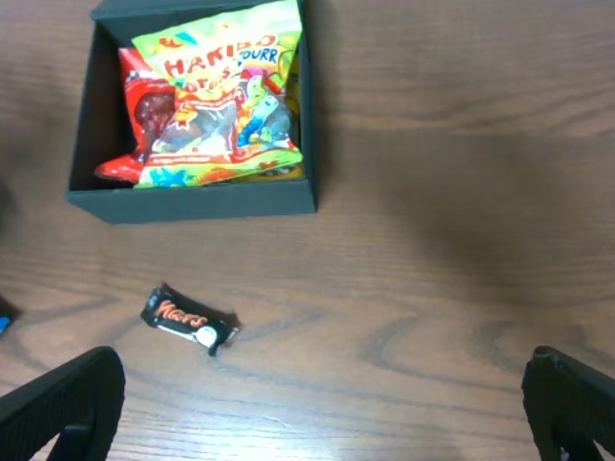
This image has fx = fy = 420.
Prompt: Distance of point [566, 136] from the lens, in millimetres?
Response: 390 millimetres

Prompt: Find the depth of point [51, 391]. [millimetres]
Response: 75 millimetres

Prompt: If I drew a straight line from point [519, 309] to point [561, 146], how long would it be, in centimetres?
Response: 16.5 centimetres

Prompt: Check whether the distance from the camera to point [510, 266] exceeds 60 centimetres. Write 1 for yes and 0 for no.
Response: 0

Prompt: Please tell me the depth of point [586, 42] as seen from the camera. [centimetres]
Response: 41.9 centimetres

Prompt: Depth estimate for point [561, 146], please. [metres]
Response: 0.388 metres

